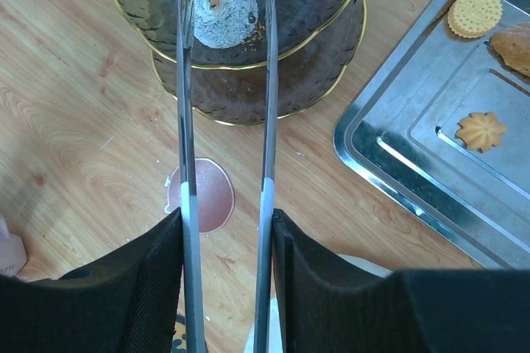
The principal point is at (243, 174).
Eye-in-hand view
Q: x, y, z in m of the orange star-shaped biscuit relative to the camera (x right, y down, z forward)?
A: (0.249, -0.046, 0.327)
